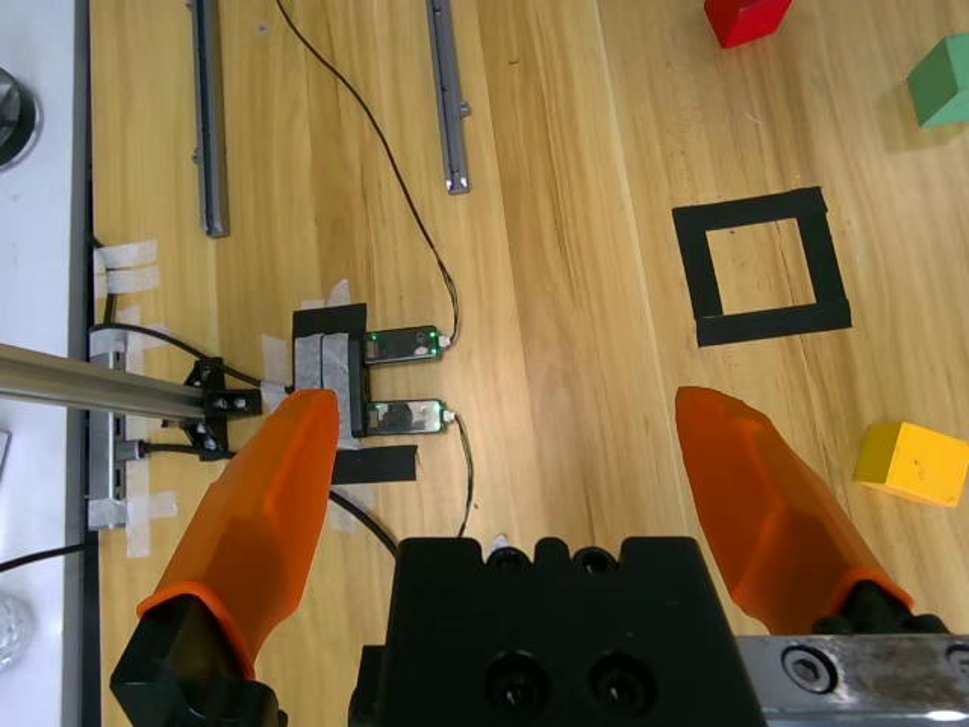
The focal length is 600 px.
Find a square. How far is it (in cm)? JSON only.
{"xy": [828, 314], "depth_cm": 39.8}
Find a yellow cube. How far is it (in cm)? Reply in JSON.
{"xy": [913, 462], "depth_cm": 34.3}
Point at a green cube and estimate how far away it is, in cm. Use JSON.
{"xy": [940, 79], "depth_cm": 38.6}
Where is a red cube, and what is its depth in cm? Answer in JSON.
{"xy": [742, 21], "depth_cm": 40.9}
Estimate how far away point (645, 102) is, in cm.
43.6
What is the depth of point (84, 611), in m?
0.425
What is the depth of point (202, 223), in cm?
45.3
